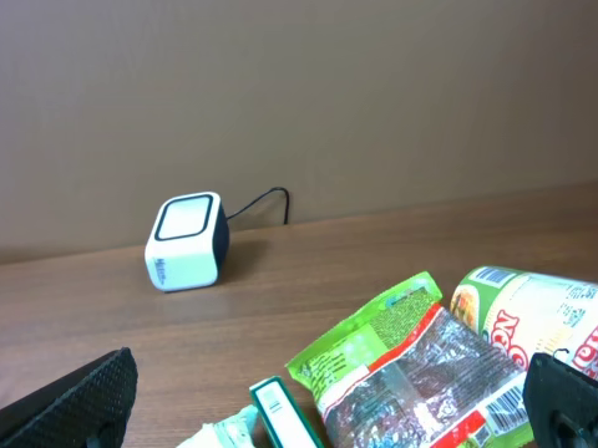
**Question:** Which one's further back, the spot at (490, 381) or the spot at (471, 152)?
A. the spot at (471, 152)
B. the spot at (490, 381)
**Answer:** A.

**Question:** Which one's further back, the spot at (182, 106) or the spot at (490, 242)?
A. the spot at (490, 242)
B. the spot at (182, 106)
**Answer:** B.

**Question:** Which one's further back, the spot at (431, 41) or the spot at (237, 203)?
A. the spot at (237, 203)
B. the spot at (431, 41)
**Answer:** A.

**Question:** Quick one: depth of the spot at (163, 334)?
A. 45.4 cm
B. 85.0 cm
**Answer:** A.

